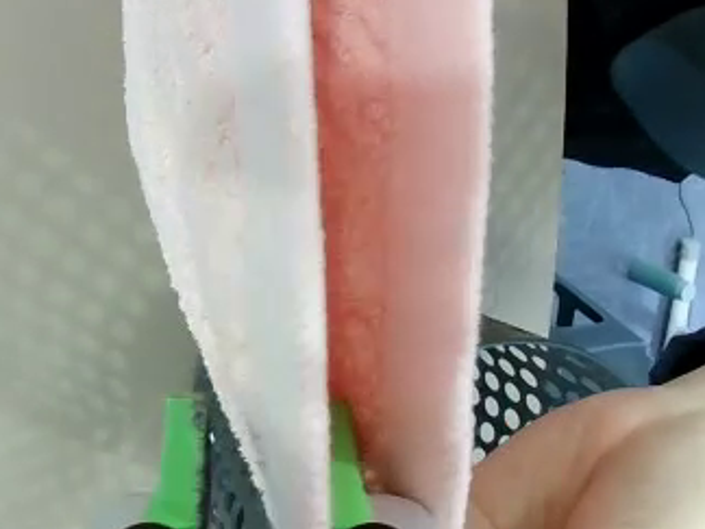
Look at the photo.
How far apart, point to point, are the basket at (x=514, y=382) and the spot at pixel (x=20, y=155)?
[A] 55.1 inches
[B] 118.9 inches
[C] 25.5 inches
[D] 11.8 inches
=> [D]
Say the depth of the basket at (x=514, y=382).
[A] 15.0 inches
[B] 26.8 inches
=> [A]
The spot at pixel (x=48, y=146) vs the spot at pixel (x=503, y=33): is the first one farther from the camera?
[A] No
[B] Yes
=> [A]
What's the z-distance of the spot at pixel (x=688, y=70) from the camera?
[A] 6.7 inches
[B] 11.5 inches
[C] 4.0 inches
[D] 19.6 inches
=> [D]
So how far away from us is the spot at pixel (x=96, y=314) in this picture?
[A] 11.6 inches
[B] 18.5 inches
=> [B]
